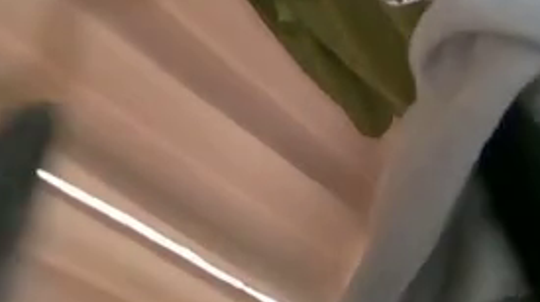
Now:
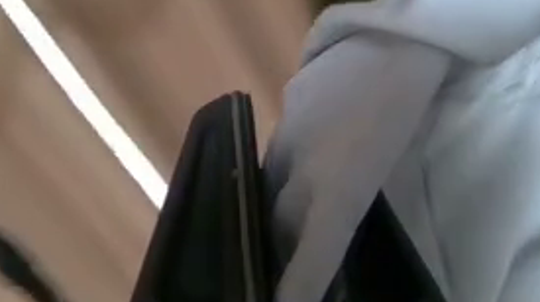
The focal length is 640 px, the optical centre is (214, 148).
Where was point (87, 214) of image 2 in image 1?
[83, 281]
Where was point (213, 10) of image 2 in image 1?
[125, 45]
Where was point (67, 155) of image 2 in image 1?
[41, 234]
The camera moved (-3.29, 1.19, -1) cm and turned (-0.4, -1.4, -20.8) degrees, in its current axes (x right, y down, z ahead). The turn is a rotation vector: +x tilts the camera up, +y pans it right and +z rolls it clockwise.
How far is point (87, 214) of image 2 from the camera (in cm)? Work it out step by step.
Same point in image 1: (83, 281)
Lens distortion: small
With the camera's turn undone = (83, 281) rotated by (0.4, 1.4, 20.8) degrees = (61, 224)
Shift in x = 61 − 87 = -26 px
Pixels from centre = 61 − 214 = -153 px
Depth = (focal length × move right − pixels from centre × move ahead) ÷ shift = (640 × (-3.29) − (-153) × (-1)) ÷ (-26) = (-2105.6 − 153) ÷ (-26) = -2258.6 ÷ (-26) = 86.9 cm
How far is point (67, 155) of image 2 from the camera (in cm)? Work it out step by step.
Same point in image 1: (41, 234)
Lens distortion: small
With the camera's turn undone = (41, 234) rotated by (0.4, 1.4, 20.8) degrees = (39, 165)
Shift in x = 39 − 67 = -28 px
Pixels from centre = 39 − 214 = -175 px
Depth = (focal length × move right − pixels from centre × move ahead) ÷ shift = (640 × (-3.29) − (-175) × (-1)) ÷ (-28) = (-2105.6 − 175) ÷ (-28) = -2280.6 ÷ (-28) = 81.5 cm
